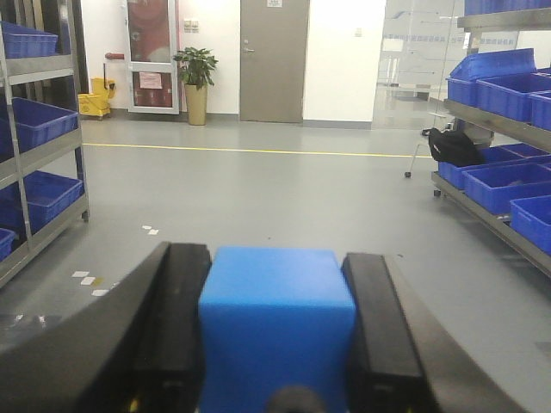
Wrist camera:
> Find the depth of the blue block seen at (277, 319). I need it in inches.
Roughly 3.4 in
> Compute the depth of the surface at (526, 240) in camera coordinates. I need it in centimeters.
Roughly 202.9 cm
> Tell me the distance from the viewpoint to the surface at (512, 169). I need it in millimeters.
Roughly 2592 mm
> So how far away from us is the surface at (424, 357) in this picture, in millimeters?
Roughly 76 mm
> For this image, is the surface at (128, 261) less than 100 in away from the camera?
Yep
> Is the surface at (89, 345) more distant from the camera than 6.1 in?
Nope
